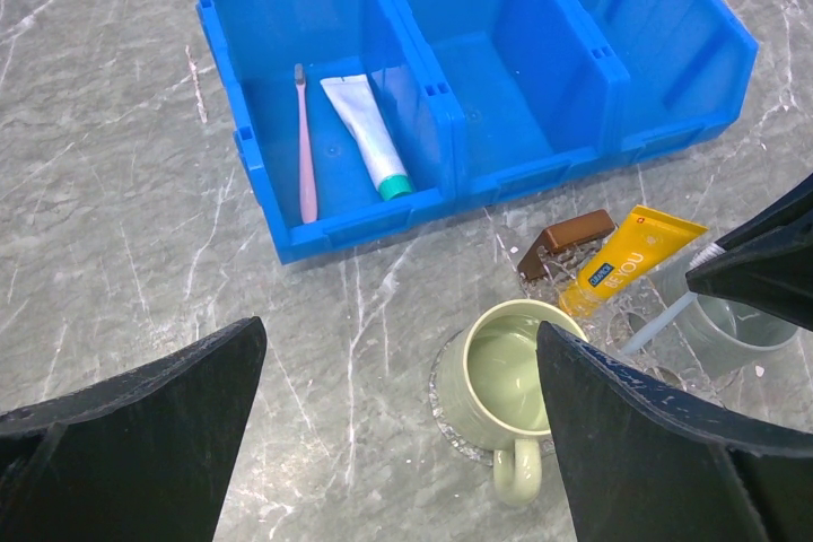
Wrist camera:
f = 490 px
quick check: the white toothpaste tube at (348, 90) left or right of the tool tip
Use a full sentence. With the gripper as reference, the white toothpaste tube at (348, 90) sits to the left.
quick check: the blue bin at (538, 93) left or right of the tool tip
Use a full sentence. With the gripper as reference, the blue bin at (538, 93) sits to the right.
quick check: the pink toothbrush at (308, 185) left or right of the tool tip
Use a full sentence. With the gripper as reference, the pink toothbrush at (308, 185) sits to the left.
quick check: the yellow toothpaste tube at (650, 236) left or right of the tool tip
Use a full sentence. With the gripper as reference, the yellow toothpaste tube at (650, 236) sits to the right.
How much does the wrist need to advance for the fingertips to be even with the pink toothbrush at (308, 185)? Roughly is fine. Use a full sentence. The axial distance from the jaws to the pink toothbrush at (308, 185) is 10 in.
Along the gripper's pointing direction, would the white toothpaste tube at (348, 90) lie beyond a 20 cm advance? Yep.
